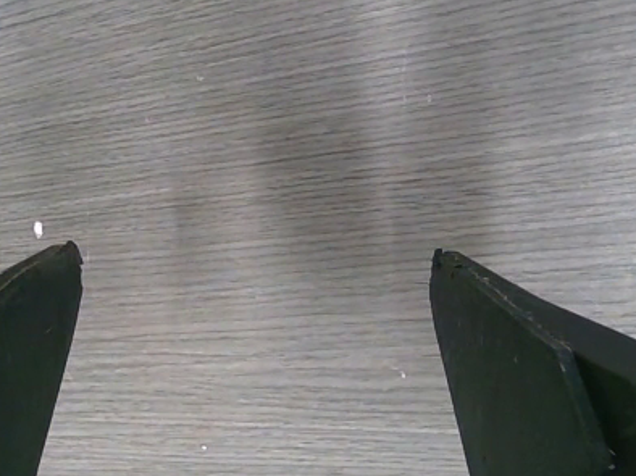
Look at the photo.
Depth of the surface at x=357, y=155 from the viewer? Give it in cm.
Depth: 18.8 centimeters.
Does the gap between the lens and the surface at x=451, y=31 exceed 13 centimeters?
Yes
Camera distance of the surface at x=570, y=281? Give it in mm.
I'd say 184 millimeters.
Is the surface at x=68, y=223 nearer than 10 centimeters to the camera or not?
No
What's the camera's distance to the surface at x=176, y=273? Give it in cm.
Approximately 21.0 centimeters.
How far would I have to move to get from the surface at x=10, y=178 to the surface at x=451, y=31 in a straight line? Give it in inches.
I'd say 6.1 inches.
